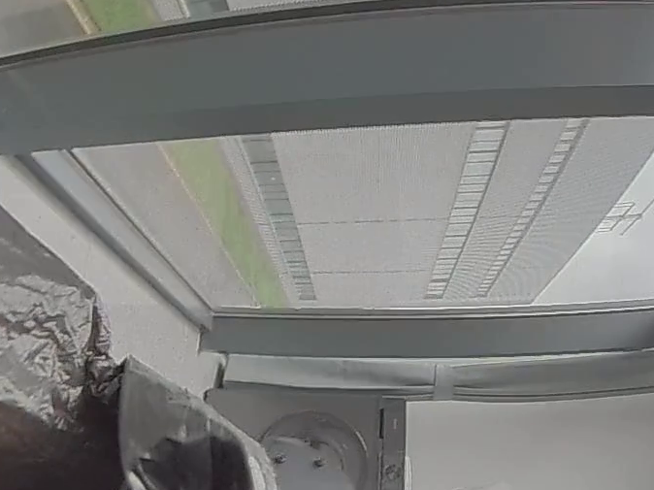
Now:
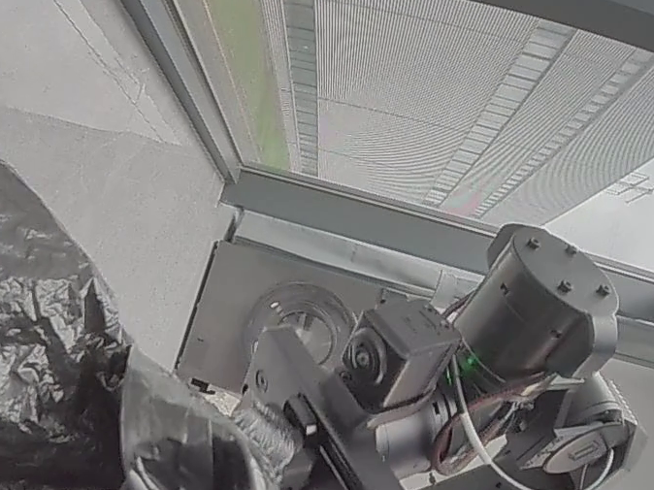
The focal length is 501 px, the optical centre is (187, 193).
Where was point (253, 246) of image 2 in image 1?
[245, 387]
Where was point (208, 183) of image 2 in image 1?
[182, 336]
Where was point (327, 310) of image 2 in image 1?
[329, 431]
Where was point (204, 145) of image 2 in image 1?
[167, 301]
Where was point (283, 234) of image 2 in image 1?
[272, 368]
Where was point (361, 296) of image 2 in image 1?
[360, 409]
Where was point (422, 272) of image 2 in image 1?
[417, 371]
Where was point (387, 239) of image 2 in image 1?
[371, 348]
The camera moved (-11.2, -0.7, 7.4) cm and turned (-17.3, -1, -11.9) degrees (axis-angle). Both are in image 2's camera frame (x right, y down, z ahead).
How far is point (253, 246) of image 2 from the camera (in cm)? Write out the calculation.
Same point in image 1: (245, 387)
Lens distortion: too large to triangulate
Estimated depth ≈ 217.6 cm
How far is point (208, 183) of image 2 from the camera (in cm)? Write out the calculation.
Same point in image 1: (182, 336)
Lens distortion: small
Corrected for the turn = (182, 336) rotated by (17.3, 1, 11.9) degrees = (178, 179)
Parallax in x = 178 - 208 = -30 px
Pixels from centre = 178 - 187 = -9 px
Depth = (focal length · move right - pixels from centre · move ahead) / parallax = (501 · (-11.2) - (-9) · 7.4) / (-30) = (-5611.2 - (-66.6)) / (-30) = -5544.6 / (-30) = 184.8 cm
